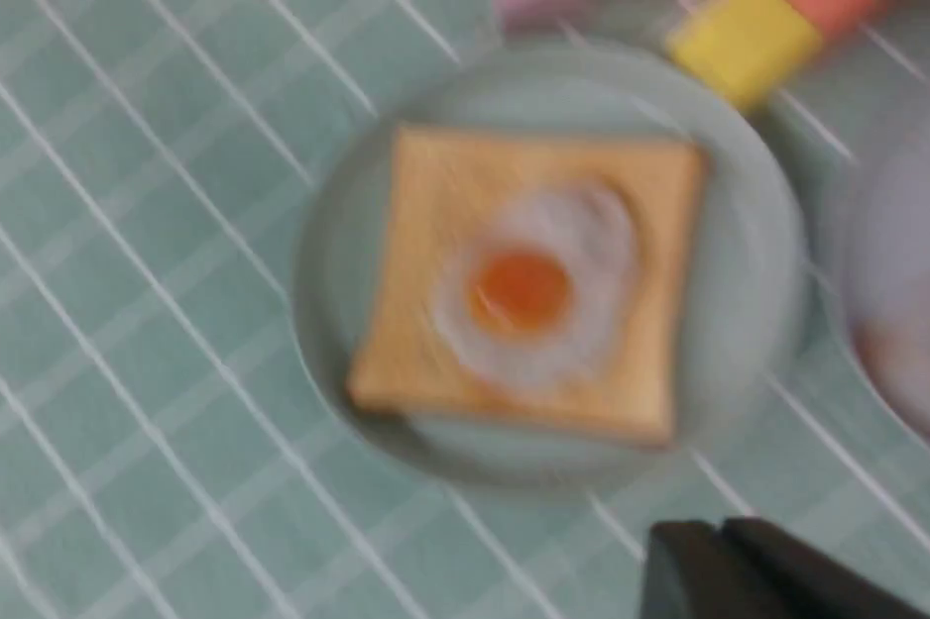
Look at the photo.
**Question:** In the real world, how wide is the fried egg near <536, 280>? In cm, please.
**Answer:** Roughly 7.9 centimetres.

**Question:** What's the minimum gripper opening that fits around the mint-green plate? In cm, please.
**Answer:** Roughly 19.8 centimetres.

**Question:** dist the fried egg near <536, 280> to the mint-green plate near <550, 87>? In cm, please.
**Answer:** Roughly 9.0 centimetres.

